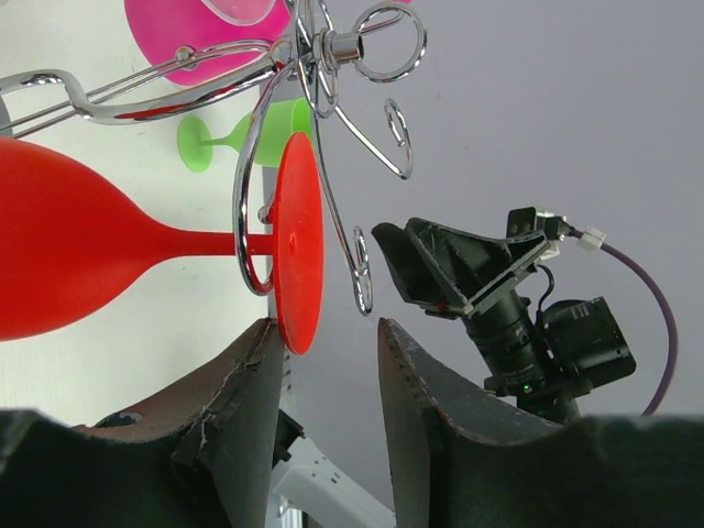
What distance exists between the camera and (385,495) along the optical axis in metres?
0.90

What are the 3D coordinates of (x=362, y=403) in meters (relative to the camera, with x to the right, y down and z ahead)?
(0.019, 0.261, 0.893)

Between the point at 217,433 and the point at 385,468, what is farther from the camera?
the point at 385,468

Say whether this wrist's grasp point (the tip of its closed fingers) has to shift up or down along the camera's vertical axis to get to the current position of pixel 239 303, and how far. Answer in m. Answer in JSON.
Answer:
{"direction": "down", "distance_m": 0.042}

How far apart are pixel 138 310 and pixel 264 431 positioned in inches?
19.12

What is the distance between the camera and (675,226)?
0.73m

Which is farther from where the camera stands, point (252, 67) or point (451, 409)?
point (252, 67)

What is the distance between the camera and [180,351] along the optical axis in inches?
24.03

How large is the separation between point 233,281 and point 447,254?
42.6 centimetres

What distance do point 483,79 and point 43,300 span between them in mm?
778

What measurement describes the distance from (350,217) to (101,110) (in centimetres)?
66.4

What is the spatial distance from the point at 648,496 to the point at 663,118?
84.6 centimetres

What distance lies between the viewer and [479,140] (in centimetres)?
79.8

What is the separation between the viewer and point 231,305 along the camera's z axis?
2.383 ft

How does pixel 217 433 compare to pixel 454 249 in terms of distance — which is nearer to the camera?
pixel 217 433

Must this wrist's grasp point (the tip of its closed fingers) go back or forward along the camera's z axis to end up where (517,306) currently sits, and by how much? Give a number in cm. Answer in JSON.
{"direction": "forward", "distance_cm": 28.2}

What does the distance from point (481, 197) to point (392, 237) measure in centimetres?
41.5

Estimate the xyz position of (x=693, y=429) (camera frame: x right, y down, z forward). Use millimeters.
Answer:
(24, 11, 33)

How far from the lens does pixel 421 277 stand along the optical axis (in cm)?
43.3

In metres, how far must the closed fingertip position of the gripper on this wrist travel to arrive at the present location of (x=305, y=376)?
0.81

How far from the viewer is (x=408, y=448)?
0.284 feet

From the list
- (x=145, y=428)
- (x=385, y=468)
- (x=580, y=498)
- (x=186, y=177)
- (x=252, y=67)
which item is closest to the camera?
(x=580, y=498)

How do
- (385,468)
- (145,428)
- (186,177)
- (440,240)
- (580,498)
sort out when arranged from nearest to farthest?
1. (580,498)
2. (145,428)
3. (440,240)
4. (186,177)
5. (385,468)

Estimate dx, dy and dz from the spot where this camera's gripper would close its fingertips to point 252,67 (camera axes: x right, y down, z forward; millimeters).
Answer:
(-38, -108, 64)

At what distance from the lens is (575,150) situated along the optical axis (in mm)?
756

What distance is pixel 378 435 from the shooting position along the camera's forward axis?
2.918 feet

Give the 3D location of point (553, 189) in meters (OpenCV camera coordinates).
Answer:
(0.322, -0.119, 0.773)
